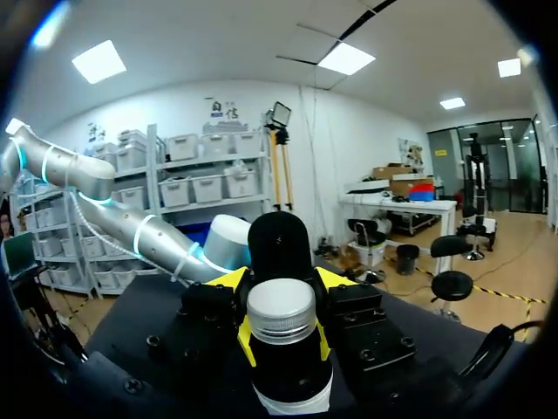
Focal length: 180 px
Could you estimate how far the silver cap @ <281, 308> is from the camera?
0.3 ft
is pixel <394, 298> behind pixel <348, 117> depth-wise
no
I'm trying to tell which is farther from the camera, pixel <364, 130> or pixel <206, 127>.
pixel <364, 130>
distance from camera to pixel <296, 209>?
7.8 ft
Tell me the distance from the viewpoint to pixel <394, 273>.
5.2 ft
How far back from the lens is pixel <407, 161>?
10.6 ft
